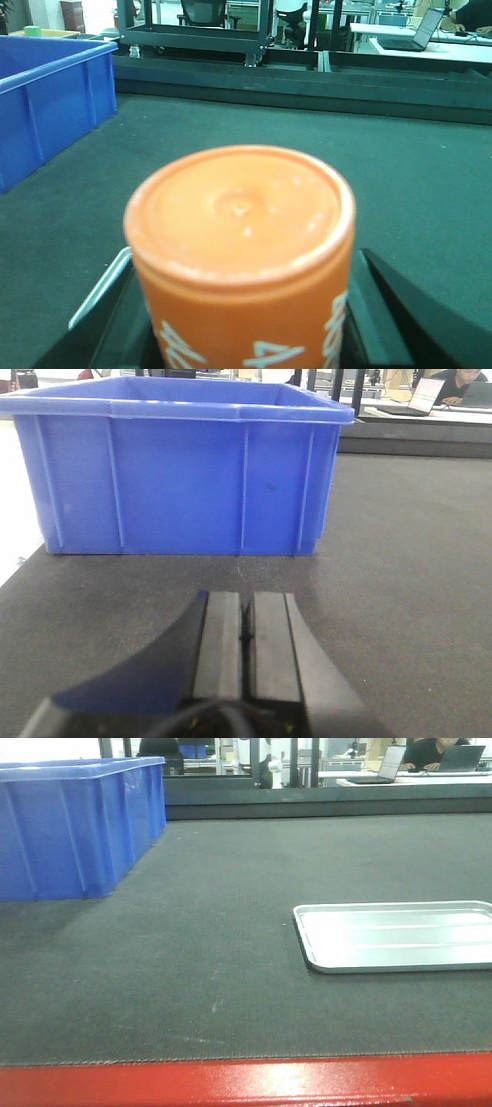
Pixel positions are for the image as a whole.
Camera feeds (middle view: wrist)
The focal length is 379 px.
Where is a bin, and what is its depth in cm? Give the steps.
Pixel: (185, 477)
Edge pixels: (25, 464), (334, 466)
Apparent size = √((334 - 25)² + (466 - 464)²) = 309 px
Real size ≈ 31.5 cm
Distance = focal length × real size / apparent size = 379 × 31.5 / 309 = 38.6 cm
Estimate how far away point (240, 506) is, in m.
0.419
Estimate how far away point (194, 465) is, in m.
0.393
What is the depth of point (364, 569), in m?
0.434
